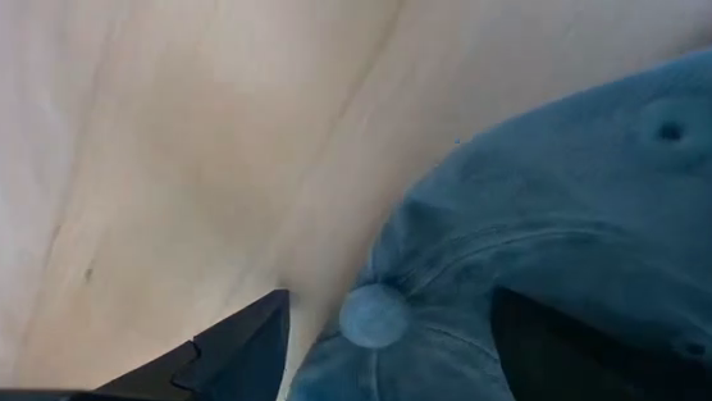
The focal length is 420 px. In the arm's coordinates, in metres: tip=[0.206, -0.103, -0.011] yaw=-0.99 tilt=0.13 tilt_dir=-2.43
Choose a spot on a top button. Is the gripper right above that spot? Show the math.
Top button: pixel (374, 315)
Spot straight below the gripper: (378, 306)
Error right in the picture ≈ -0.003 m
Error up in the picture ≈ 0.009 m, after correcting for the viewing angle (in raw pixels, the point is below the landing spot)
Picture right, in the arm's axes = (cos(yaw), sin(yaw)) = (cos(-0.99), sin(-0.99)) = (0.549, -0.836)
Picture up, in the arm's axes = (-sin(yaw), cos(yaw)) = (0.836, 0.549)
Move = error right × picture right + error up × picture up = -0.003 × (0.549, -0.836) + 0.009 × (0.836, 0.549) = (0.006, 0.007) m
New position = tip + move = (0.206, -0.103) + (0.006, 0.007) = (0.212, -0.096) m
Length of the move = √(0.006² + 0.007²) = 0.009 m
Lined up (within 0.02 m)? 0.009 < 0.02, so yes
